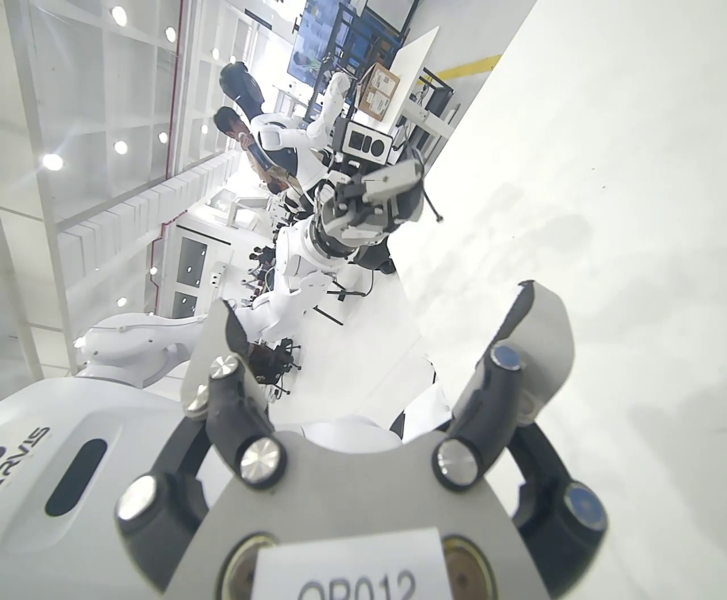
[INFO] depth of the spot at <422, 16>: 3.5 meters
[INFO] Euclidean the spot at <448, 20>–the spot at <422, 16>: 1.3 meters
[INFO] the spot at <448, 20> depth: 2.6 meters
[INFO] more distant of the spot at <76, 188> / the spot at <642, 345>: the spot at <76, 188>
